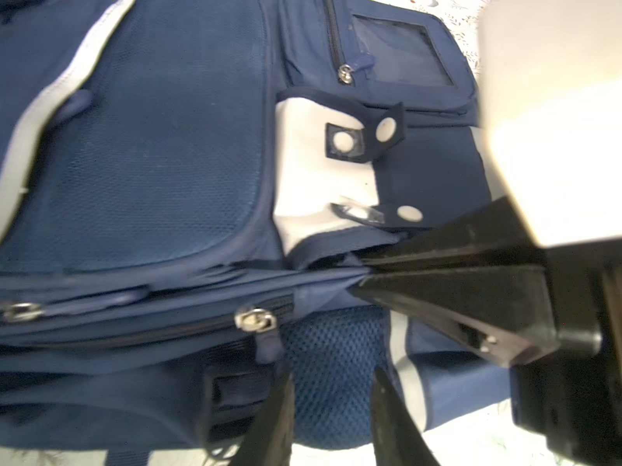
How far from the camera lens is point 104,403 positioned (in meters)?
0.112

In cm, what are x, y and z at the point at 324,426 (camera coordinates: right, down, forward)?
(0.7, 8.9, 12.8)

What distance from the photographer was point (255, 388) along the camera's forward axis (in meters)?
0.123

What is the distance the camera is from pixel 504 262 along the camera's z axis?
91 millimetres

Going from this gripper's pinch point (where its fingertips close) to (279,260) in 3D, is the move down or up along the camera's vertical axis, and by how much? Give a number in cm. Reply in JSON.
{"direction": "up", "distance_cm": 3.9}

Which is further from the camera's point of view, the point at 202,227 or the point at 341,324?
the point at 341,324

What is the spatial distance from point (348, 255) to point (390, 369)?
70mm

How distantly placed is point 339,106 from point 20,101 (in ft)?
0.545

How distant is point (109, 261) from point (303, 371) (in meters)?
0.095

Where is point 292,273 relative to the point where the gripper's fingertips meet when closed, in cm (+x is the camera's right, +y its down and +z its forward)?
(-1.4, -3.4, 2.0)

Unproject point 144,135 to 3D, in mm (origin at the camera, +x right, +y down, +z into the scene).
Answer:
(-80, -44, 133)

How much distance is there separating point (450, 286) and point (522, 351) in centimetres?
2.9

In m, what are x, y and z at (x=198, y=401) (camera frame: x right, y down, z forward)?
(-0.050, 0.071, 0.122)

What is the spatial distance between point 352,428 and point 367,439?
0.037ft

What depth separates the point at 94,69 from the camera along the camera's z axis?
0.153 m

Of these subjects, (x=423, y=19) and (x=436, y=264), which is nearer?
(x=436, y=264)

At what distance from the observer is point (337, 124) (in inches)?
6.82

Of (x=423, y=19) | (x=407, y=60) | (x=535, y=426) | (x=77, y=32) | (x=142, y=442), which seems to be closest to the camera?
(x=535, y=426)

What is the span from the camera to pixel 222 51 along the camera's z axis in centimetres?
16.9

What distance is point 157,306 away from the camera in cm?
10.5

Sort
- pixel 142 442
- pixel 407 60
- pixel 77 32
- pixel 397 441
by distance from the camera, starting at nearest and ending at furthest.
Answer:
pixel 397 441 < pixel 142 442 < pixel 77 32 < pixel 407 60

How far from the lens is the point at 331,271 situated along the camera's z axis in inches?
4.60

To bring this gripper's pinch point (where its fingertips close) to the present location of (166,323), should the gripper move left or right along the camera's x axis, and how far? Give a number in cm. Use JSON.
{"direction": "left", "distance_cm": 6.3}

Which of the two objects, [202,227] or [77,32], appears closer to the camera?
[202,227]

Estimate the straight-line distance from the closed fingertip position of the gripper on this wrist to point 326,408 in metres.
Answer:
0.047

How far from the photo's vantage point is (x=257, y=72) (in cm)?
16.2

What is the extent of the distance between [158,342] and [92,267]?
3.6 cm
